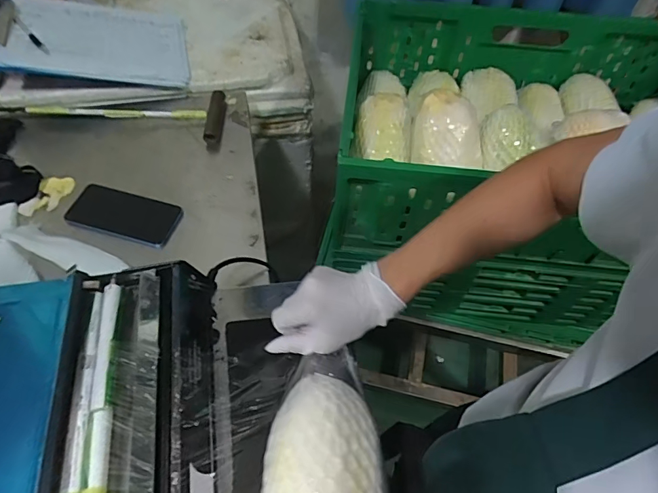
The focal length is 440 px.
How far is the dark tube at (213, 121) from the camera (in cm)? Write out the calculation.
Edges: (220, 90), (211, 145)
Real size across the line of sight: about 9.9 cm
Size in pixels = sqrt((220 - 211)^2 + (145 - 90)^2) = 56 px
Depth = focal length * real size / size in pixels = 440 * 9.9 / 56 = 77.8 cm
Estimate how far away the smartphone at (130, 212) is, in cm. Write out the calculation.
Edges: (74, 201), (175, 229)
Real size across the line of sight: about 15.8 cm
Size in pixels = sqrt((175 - 74)^2 + (229 - 201)^2) = 105 px
Depth = focal length * real size / size in pixels = 440 * 15.8 / 105 = 66.2 cm
